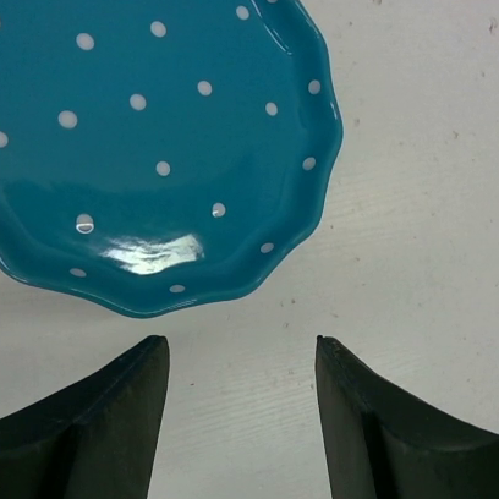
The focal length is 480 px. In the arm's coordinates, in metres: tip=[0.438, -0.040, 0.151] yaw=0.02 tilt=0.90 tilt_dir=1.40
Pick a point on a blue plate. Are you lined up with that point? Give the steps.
Blue plate: pixel (135, 147)
Where the gripper would land if lowered straight down: (193, 320)
Gap right in the picture: about -0.033 m
Gap up in the picture: about 0.084 m
Picture right, in the arm's axes = (cos(yaw), sin(yaw)) = (cos(0.02), sin(0.02)) = (1.000, 0.020)
Picture up, in the arm's axes = (-sin(yaw), cos(yaw)) = (-0.020, 1.000)
Move = gap right * picture right + gap up * picture up = -0.033 * (1.000, 0.020) + 0.084 * (-0.020, 1.000) = (-0.035, 0.083) m
New position = tip + move = (0.438, -0.040) + (-0.035, 0.083) = (0.403, 0.043) m
Length of the move = sqrt((-0.035)^2 + 0.083^2) = 0.090 m
Lined up (within 0.02 m)? 0.090 >= 0.02, so no
